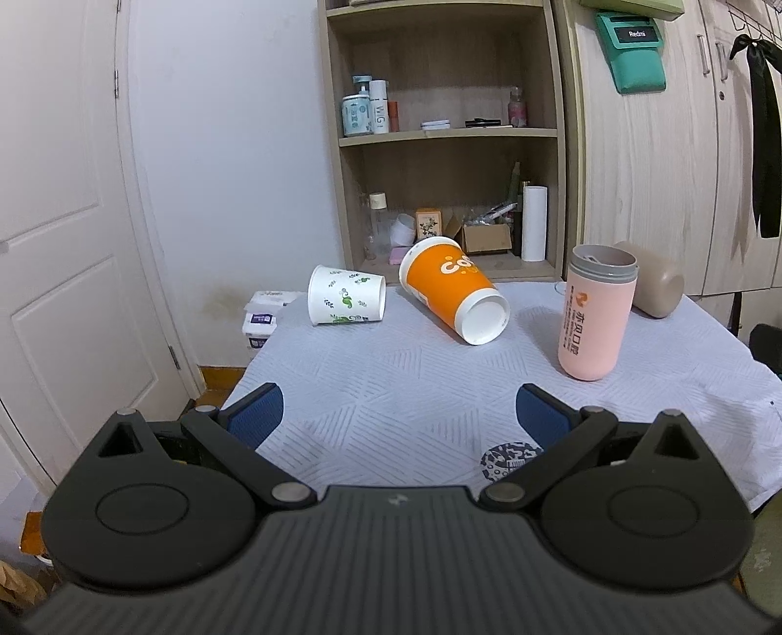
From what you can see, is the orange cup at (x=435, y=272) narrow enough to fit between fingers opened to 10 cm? Yes
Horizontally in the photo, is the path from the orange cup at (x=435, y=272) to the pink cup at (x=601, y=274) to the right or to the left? Right
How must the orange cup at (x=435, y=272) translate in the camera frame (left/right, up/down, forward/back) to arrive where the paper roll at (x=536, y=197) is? Right: 27.5 cm, up: 20.7 cm, forward: 36.2 cm
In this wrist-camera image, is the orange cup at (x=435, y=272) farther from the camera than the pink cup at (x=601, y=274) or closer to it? Farther
